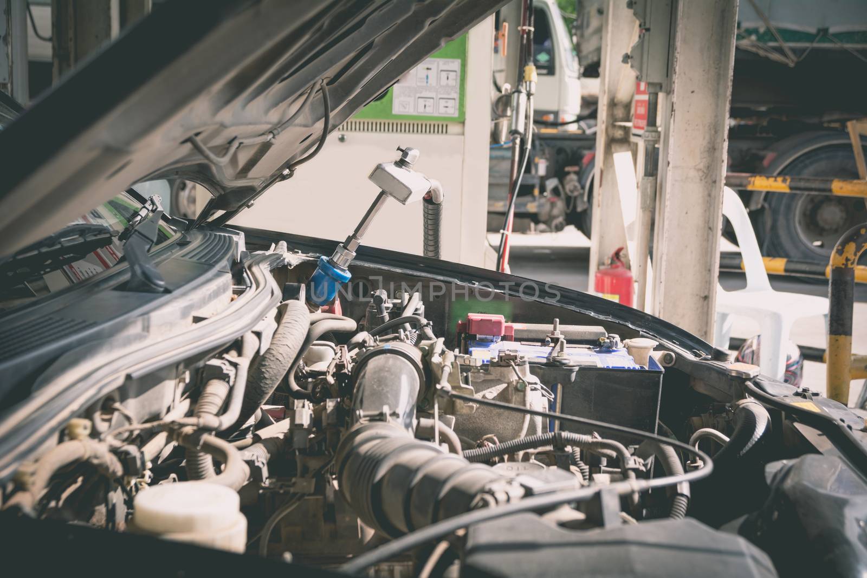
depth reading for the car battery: 1.40 meters.
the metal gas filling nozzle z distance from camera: 1.55 meters.
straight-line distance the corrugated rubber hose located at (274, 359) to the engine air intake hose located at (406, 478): 0.25 meters.
